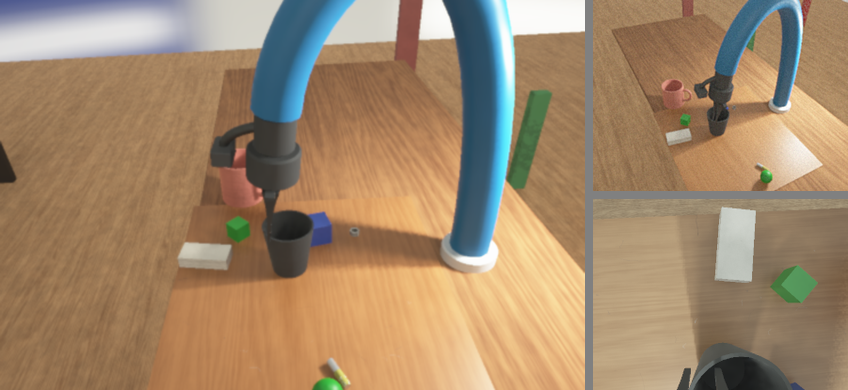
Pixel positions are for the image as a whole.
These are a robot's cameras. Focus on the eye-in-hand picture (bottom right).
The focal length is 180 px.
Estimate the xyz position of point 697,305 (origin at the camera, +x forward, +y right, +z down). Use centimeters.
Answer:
(22.4, -3.1, 1.4)

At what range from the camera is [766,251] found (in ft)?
0.785

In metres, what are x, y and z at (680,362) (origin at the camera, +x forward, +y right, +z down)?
(0.219, -0.049, 0.081)

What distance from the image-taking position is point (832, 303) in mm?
250

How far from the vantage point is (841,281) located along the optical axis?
25.3 cm

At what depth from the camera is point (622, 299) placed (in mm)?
211

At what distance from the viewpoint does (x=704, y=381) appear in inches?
8.57

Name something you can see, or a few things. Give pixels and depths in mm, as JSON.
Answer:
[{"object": "block", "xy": [735, 245], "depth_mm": 212}]

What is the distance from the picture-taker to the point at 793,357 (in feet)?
0.786

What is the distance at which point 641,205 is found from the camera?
110.0 cm

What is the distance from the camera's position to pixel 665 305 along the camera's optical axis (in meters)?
0.218
